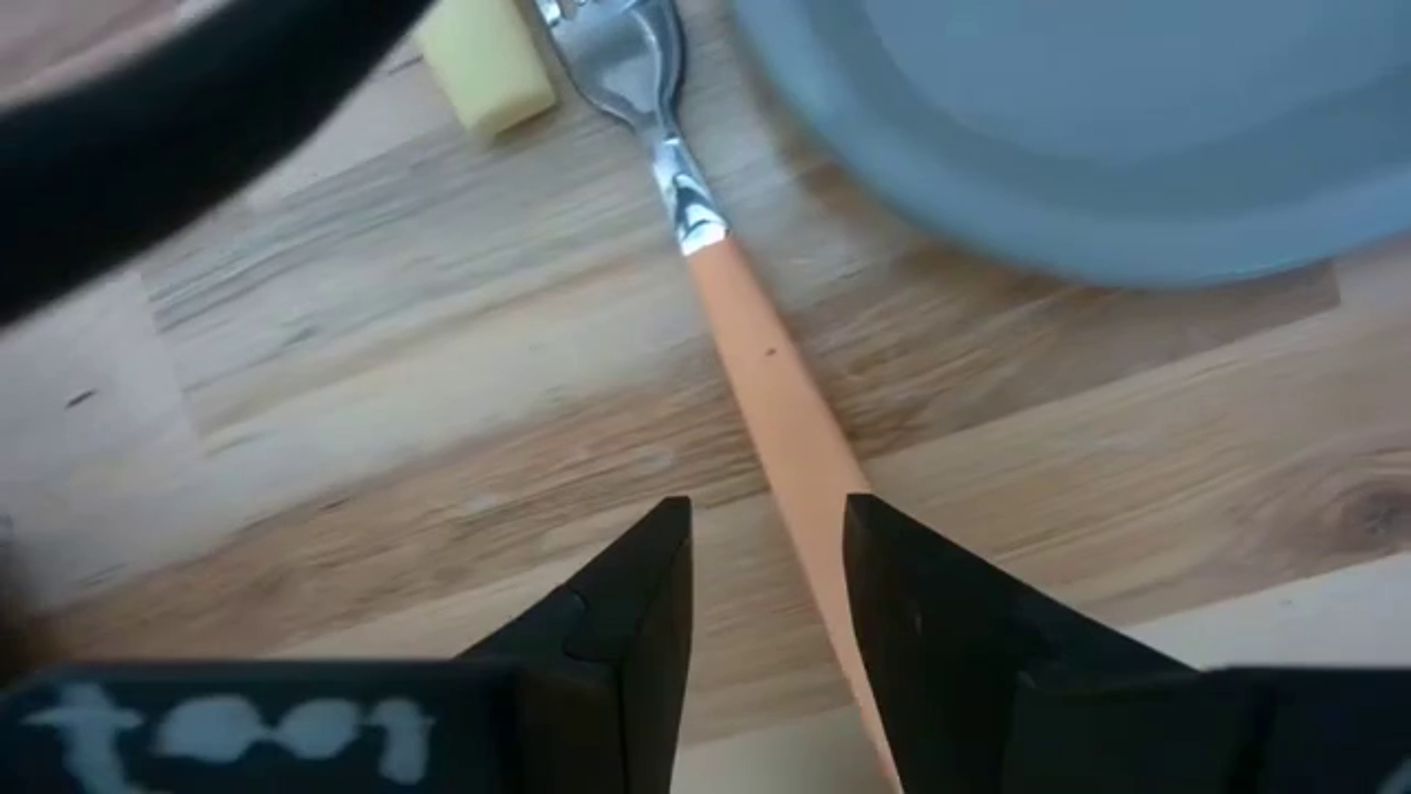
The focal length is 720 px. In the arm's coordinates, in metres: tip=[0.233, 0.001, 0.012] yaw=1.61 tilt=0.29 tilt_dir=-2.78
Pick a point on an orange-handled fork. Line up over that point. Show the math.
Orange-handled fork: pixel (750, 362)
Where the gripper would land: (777, 502)
Error right in the picture ~ -0.005 m
Error up in the picture ~ 0.025 m
Picture right, in the arm's axes = (cos(yaw), sin(yaw)) = (cos(1.61), sin(1.61)) = (-0.039, 0.999)
Picture up, in the arm's axes = (-sin(yaw), cos(yaw)) = (-0.999, -0.039)
Move = error right * picture right + error up * picture up = -0.005 * (-0.039, 0.999) + 0.025 * (-0.999, -0.039) = (-0.025, -0.006) m
New position = tip + move = (0.233, 0.001) + (-0.025, -0.006) = (0.208, -0.005) m
Length of the move = sqrt((-0.025)**2 + (-0.006)**2) = 0.026 m
Lined up before moving (within 0.02 m)? 0.026 >= 0.02, so no
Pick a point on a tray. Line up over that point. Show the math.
Tray: pixel (1059, 133)
Where the gripper would land: (777, 502)
Error right in the picture ~ 0.049 m
Error up in the picture ~ 0.065 m
Picture right, in the arm's axes = (cos(yaw), sin(yaw)) = (cos(1.61), sin(1.61)) = (-0.039, 0.999)
Picture up, in the arm's axes = (-sin(yaw), cos(yaw)) = (-0.999, -0.039)
Move = error right * picture right + error up * picture up = 0.049 * (-0.039, 0.999) + 0.065 * (-0.999, -0.039) = (-0.067, 0.046) m
New position = tip + move = (0.233, 0.001) + (-0.067, 0.046) = (0.166, 0.047) m
Length of the move = sqrt((-0.067)**2 + 0.046**2) = 0.081 m
Lined up before moving (within 0.02 m)? 0.081 >= 0.02, so no
